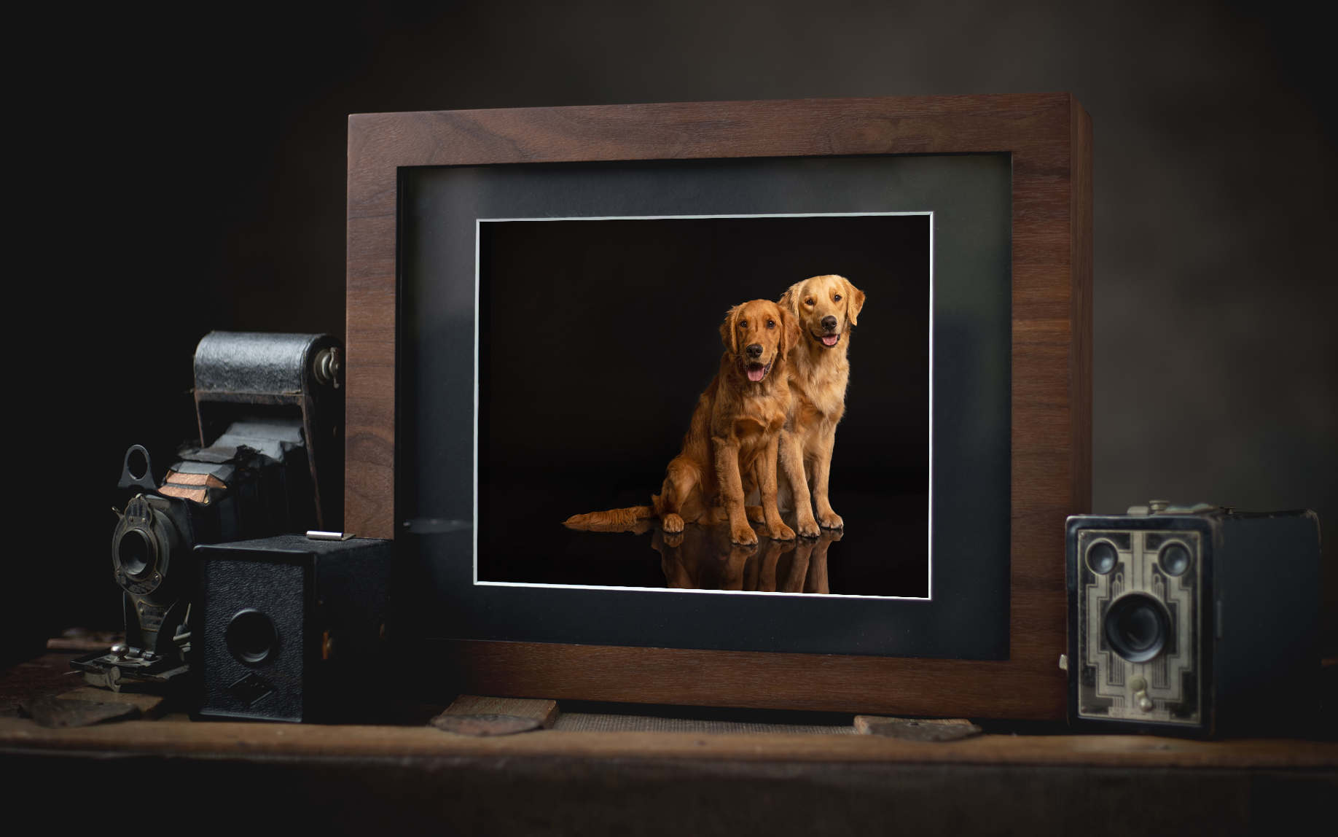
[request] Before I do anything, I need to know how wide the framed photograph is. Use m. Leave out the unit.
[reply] 0.398
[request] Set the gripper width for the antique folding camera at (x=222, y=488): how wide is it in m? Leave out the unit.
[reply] 0.123
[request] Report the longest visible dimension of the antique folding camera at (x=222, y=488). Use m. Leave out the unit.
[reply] 0.233
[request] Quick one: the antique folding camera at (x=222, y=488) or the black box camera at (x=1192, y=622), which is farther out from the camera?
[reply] antique folding camera
